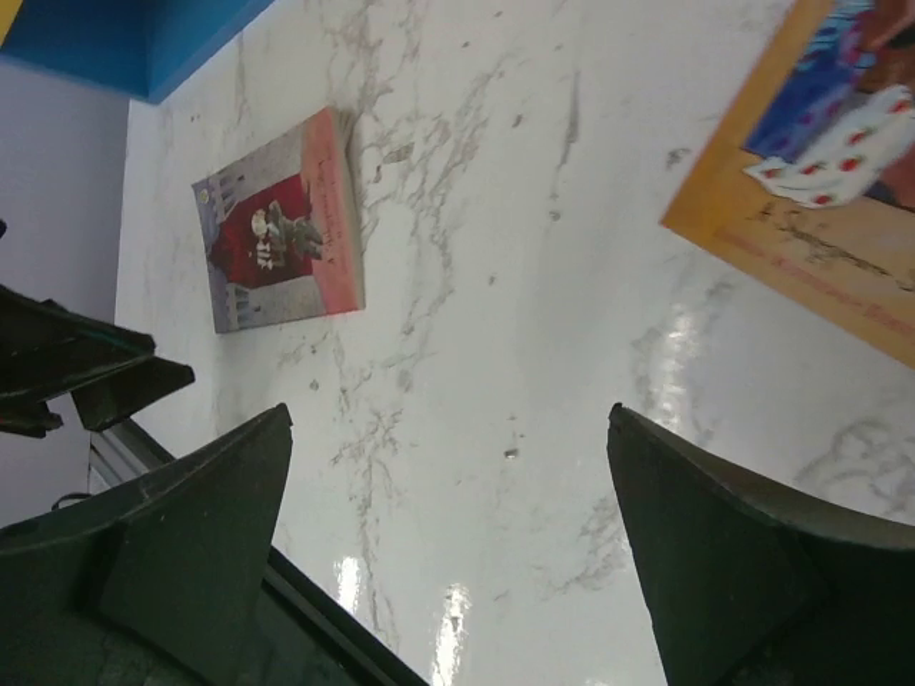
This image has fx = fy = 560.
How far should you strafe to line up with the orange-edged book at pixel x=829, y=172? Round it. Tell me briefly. Just about 5 in to the right.
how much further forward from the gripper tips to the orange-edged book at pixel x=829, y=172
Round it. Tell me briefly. Around 3 in forward.
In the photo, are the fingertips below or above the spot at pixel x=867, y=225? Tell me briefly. In the photo, the fingertips are below the spot at pixel x=867, y=225.
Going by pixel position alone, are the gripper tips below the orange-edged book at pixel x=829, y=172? Yes.
